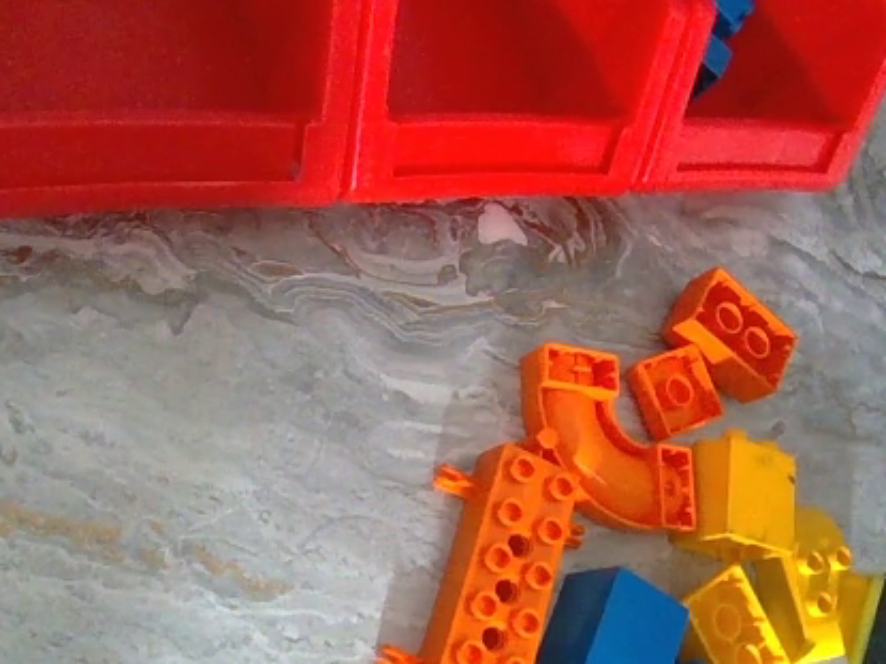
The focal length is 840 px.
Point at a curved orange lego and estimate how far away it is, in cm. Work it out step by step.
Position in the image: (639, 483)
Opposite edges: (533, 351), (674, 528)
Size in the image = sqrt((674 - 533)^2 + (528 - 351)^2) = 226 px
Actual size: about 8.5 cm
Depth = focal length * actual size / size in the image = 840 * 8.5 / 226 = 31.6 cm
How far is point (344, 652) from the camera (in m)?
0.265
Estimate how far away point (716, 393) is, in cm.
33.5
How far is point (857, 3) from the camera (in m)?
0.345
